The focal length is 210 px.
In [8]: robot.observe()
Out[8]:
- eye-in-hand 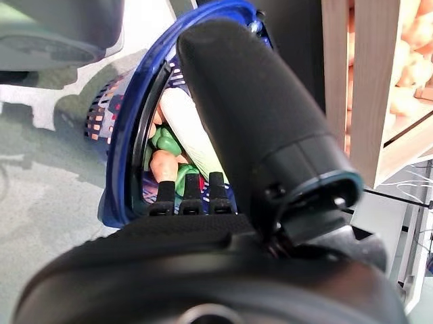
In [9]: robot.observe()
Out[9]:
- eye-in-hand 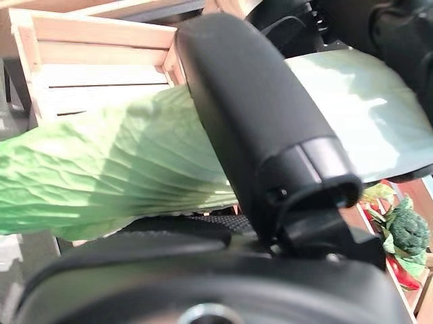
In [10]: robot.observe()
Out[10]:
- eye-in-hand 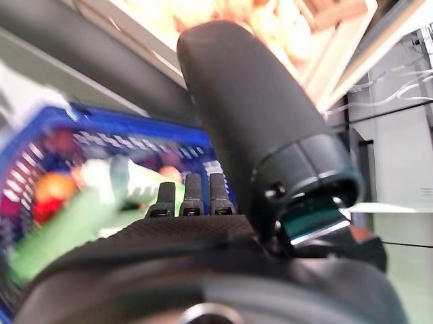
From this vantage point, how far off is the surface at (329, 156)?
4.9 cm
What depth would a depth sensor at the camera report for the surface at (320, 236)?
5.2 cm
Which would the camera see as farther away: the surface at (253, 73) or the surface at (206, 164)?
the surface at (206, 164)
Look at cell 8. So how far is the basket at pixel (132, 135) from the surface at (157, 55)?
7.9 cm
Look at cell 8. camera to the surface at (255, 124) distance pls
5.5 cm
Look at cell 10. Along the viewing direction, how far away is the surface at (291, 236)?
5.3 cm
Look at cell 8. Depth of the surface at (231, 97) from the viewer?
6.1 cm
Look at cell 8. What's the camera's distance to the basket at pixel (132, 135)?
19.1 cm
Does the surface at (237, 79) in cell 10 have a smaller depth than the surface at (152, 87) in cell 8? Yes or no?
yes
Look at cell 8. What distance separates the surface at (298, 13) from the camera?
38.0 cm
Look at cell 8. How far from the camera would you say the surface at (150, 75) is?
19.2 cm
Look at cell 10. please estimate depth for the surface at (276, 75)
6.2 cm
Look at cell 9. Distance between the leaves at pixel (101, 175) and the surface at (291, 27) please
15.7 cm
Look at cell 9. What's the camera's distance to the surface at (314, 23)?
14.5 cm
